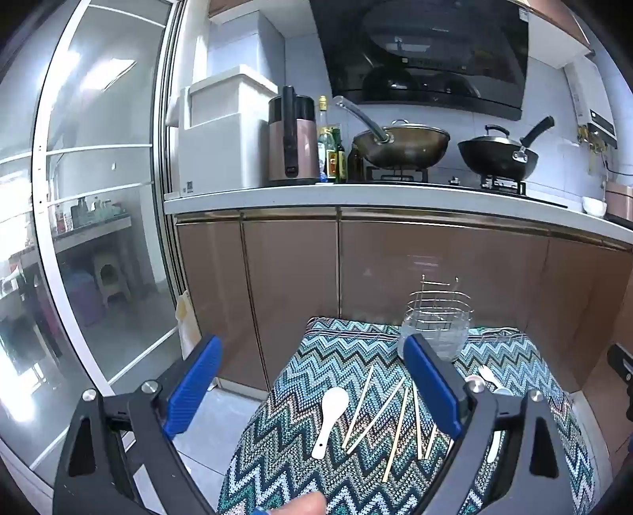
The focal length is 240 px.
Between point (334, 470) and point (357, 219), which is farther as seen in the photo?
point (357, 219)

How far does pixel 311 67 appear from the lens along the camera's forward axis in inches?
35.01

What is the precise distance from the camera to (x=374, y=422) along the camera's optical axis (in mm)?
319

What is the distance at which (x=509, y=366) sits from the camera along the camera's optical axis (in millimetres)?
367

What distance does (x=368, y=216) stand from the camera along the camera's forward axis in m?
0.52

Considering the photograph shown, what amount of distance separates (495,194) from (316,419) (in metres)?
0.58

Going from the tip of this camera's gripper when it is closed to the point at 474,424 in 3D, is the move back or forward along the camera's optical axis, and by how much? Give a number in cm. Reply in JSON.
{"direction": "back", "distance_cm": 8.1}

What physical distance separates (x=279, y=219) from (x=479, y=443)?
584 mm

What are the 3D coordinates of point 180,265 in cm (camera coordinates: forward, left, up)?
(82.0, 49.9, 0.6)

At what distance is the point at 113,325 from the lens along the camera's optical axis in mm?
672

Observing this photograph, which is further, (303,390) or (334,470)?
(303,390)

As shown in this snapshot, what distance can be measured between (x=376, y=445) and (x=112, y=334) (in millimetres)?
937

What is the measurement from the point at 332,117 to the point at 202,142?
648 millimetres

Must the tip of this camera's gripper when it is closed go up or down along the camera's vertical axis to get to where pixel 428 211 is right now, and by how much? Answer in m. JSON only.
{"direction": "up", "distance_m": 0.155}

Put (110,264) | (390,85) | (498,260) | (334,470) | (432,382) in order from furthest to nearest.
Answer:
(390,85)
(110,264)
(498,260)
(334,470)
(432,382)

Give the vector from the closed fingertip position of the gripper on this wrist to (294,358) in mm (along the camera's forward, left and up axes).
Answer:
(359, 39, -159)

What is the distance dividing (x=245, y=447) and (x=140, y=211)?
0.92 meters

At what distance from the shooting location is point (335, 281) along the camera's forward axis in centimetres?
60.0

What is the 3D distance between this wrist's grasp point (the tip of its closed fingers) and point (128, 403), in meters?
0.10

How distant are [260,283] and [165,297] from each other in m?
0.59

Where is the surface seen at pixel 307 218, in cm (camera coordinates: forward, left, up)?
(56.6, 1.4, 11.3)

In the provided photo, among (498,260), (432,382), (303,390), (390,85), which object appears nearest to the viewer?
(432,382)

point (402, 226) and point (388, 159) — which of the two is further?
point (388, 159)

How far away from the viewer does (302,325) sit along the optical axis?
26.60 inches

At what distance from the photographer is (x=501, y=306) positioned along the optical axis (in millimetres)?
493

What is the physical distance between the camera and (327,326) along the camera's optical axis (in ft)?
1.96

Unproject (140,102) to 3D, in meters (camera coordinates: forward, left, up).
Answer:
(0.622, 0.705, 0.670)
